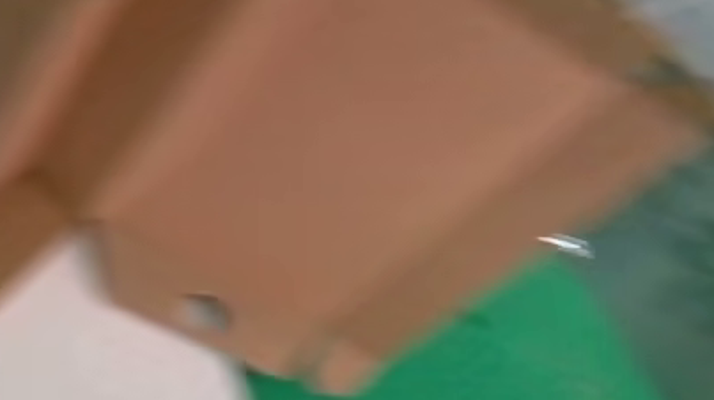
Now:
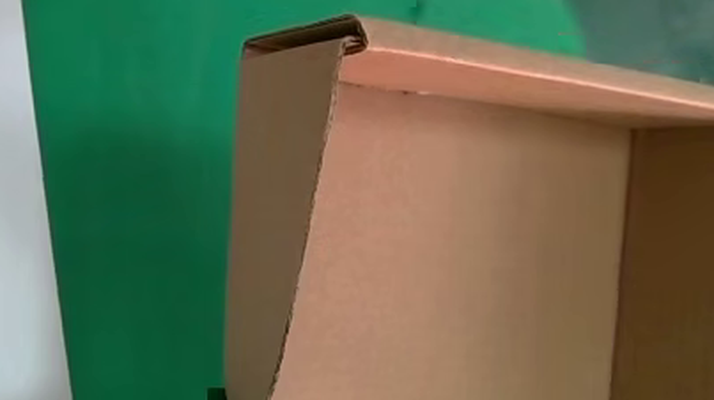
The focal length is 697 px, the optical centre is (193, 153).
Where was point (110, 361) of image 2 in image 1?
out of view
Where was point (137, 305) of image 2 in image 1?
out of view
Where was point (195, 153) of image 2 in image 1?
out of view
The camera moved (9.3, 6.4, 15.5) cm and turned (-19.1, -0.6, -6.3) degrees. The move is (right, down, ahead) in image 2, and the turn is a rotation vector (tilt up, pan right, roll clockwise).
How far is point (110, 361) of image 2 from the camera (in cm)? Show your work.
Same point in image 1: out of view, so can't triangulate
Estimated depth ≈ 25.5 cm
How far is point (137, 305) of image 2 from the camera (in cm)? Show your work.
Same point in image 1: out of view, so can't triangulate
Estimated depth ≈ 27.1 cm
